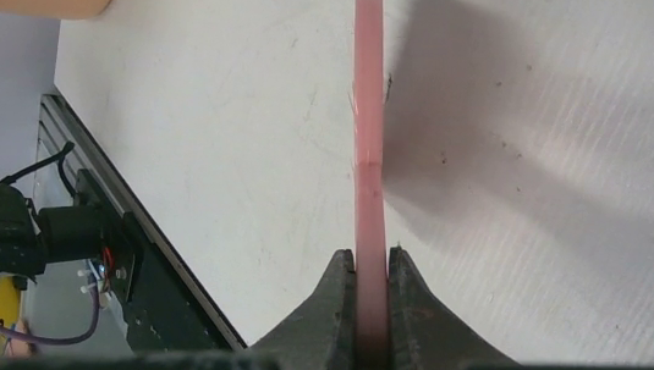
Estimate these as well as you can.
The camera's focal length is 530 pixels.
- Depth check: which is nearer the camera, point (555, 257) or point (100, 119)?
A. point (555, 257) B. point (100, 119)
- A
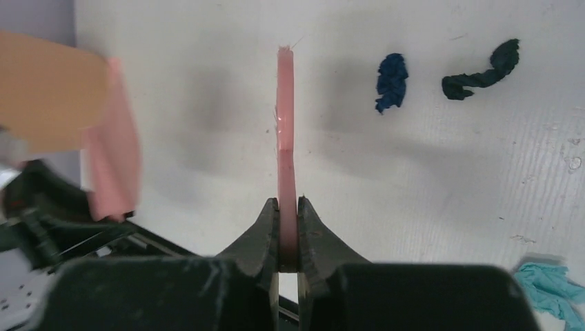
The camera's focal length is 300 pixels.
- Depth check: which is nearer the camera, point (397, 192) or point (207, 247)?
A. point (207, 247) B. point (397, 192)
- B
